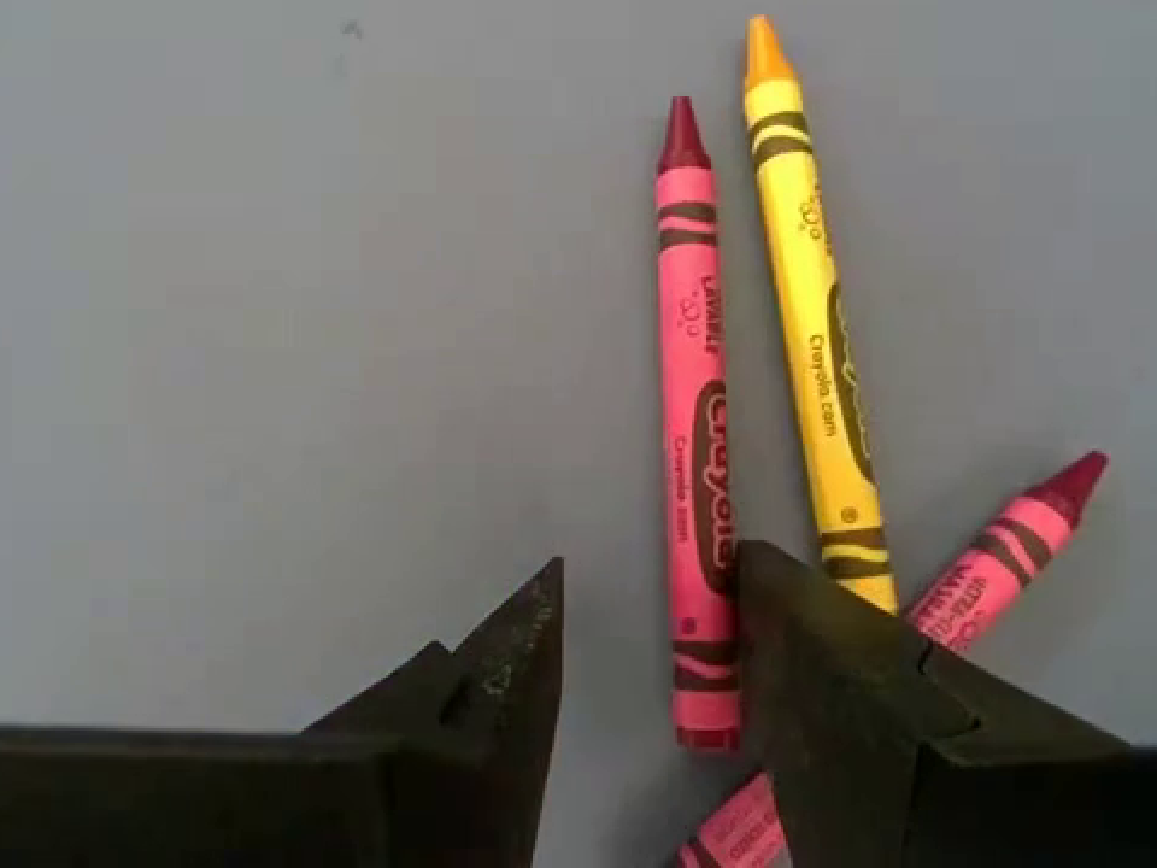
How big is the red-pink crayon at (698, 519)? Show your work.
Actual size ≈ 9.0 cm
Edges: (685, 99), (706, 750)
Apparent size = √((706 - 685)² + (750 - 99)²) = 651 px
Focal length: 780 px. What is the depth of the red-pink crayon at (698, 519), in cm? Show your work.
Depth = focal length × actual size / apparent size = 780 × 9.0 / 651 = 10.8 cm
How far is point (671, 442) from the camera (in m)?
0.11
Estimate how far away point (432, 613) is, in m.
0.11
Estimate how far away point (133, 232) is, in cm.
11.4
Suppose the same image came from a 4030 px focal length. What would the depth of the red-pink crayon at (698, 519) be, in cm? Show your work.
Depth = focal length × actual size / apparent size = 4030 × 9.0 / 651 = 55.7 cm
